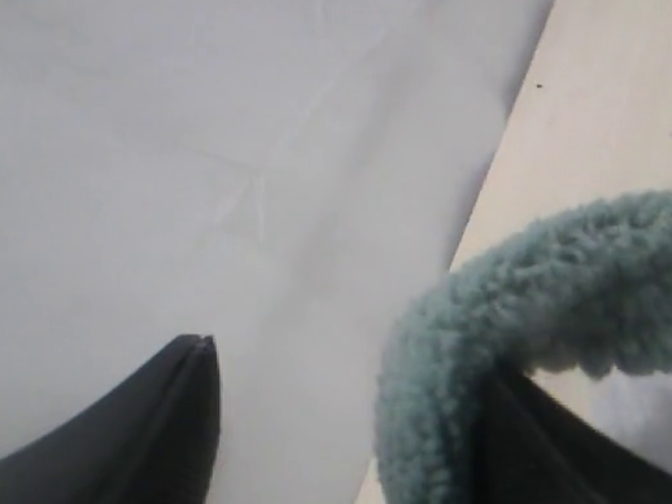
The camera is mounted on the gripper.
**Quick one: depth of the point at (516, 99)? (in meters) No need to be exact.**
Approximately 0.57 meters.

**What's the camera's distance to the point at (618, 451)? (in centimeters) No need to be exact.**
It's 8 centimeters away.

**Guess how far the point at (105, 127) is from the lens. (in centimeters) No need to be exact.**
Depth: 38 centimeters.

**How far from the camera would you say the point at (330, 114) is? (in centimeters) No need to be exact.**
Its depth is about 47 centimeters.

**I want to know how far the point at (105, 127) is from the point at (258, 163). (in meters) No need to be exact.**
~0.10 meters

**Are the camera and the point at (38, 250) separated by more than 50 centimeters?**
No

